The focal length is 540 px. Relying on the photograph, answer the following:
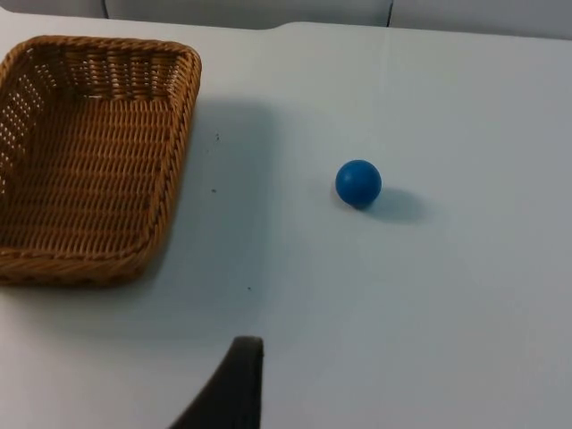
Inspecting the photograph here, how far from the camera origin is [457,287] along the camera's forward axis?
458 mm

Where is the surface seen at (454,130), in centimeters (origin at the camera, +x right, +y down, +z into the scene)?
(17.9, -10.6, 58.0)

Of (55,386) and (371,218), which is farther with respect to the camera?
(371,218)

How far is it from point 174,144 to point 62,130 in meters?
0.143

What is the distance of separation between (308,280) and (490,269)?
0.517 ft

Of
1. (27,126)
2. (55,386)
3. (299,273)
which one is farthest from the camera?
(27,126)

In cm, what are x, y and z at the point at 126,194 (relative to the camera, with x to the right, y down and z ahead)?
(-14.4, -3.2, 49.6)

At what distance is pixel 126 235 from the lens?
0.468 meters

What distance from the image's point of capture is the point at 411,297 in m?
0.450

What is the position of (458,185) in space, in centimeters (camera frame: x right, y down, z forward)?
(16.8, -4.3, 53.0)

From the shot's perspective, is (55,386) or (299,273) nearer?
(55,386)

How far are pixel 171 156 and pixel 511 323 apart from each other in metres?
0.313

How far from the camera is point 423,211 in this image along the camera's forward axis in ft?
1.668

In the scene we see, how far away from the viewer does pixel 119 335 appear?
0.417m

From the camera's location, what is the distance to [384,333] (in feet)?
1.406

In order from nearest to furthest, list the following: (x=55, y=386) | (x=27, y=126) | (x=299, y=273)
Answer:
(x=55, y=386) → (x=299, y=273) → (x=27, y=126)

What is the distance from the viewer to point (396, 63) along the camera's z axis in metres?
0.646

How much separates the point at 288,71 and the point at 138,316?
1.121ft

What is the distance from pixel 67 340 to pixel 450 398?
286 mm

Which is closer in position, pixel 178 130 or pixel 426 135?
pixel 178 130

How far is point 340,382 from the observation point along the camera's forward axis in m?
0.402

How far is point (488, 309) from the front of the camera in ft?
1.465

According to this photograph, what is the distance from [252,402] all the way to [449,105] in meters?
0.572
